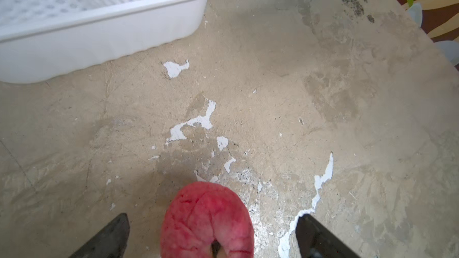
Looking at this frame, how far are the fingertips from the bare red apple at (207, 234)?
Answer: My estimate: 1.1 centimetres.
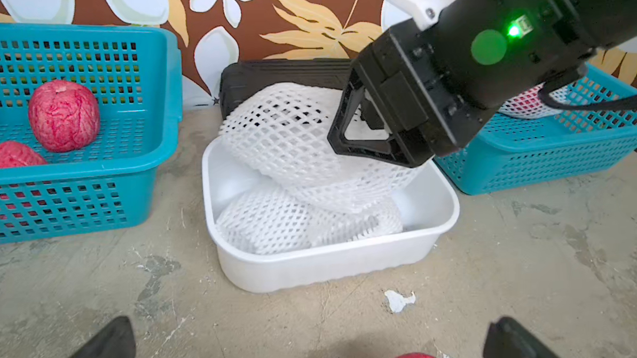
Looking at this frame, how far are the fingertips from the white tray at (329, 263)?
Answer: My estimate: 22.1 centimetres.
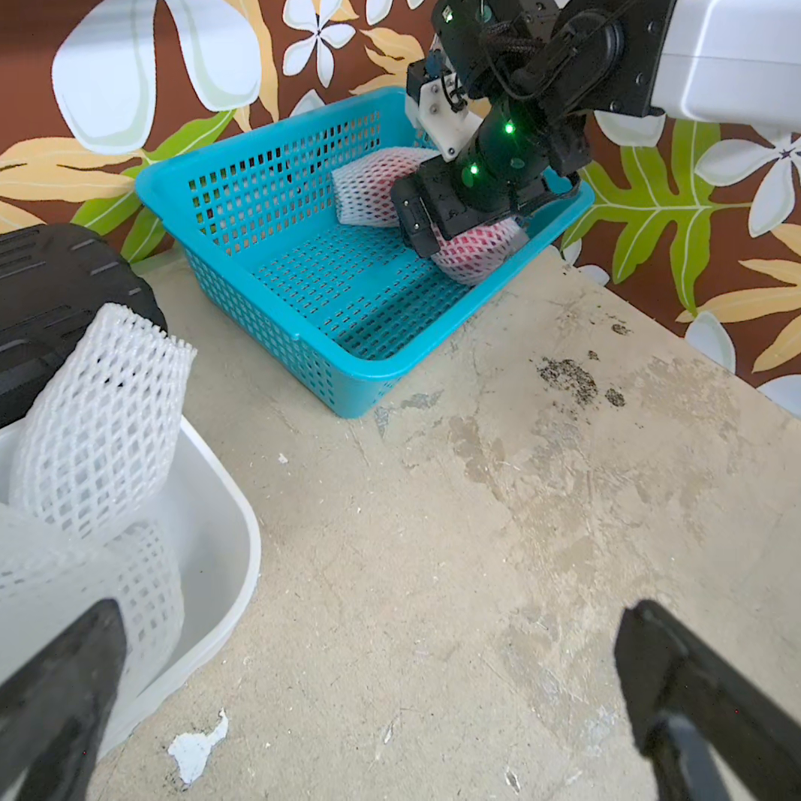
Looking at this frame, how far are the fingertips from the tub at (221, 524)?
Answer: My estimate: 22.4 centimetres.
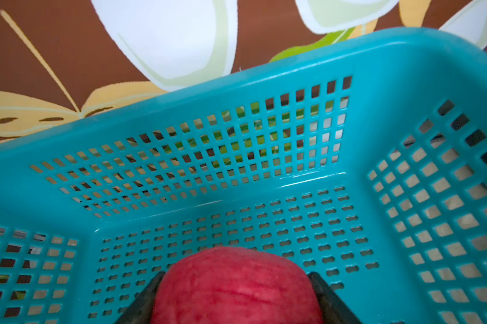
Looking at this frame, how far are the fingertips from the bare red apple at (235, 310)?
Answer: My estimate: 3.9 centimetres.
